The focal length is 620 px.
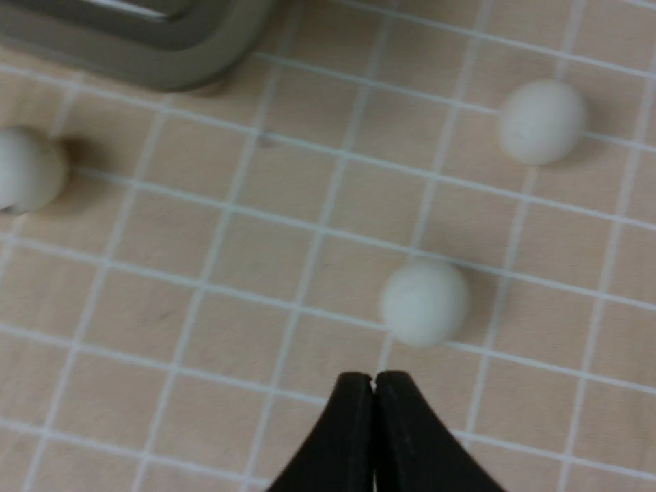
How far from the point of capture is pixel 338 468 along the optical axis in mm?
81

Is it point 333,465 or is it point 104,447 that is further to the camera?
point 104,447

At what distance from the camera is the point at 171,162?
1.039ft

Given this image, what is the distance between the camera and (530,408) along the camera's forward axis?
0.292m

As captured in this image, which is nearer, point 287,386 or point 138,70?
point 138,70

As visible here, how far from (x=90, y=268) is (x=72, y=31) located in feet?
0.385

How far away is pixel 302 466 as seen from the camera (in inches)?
3.23

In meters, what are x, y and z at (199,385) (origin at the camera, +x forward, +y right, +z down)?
(0.296, -0.061, 0.066)

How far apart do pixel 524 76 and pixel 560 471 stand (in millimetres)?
199

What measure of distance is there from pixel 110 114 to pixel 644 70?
0.911 feet

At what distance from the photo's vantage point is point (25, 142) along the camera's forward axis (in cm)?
28.5

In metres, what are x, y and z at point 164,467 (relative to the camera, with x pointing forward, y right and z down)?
(0.289, -0.075, 0.102)

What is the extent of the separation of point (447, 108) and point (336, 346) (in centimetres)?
13.5

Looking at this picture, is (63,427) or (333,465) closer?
(333,465)

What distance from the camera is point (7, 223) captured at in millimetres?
311

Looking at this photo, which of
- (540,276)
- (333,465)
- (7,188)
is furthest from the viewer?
(540,276)

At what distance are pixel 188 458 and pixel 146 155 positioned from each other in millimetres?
149

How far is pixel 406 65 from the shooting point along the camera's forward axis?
325mm

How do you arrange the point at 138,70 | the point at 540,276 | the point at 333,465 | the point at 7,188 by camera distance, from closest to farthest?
the point at 333,465, the point at 138,70, the point at 7,188, the point at 540,276

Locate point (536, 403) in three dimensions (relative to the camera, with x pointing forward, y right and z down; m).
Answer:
(0.293, 0.100, 0.075)

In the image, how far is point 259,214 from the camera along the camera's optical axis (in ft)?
1.021

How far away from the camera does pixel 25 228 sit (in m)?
0.311

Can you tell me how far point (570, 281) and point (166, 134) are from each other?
216mm
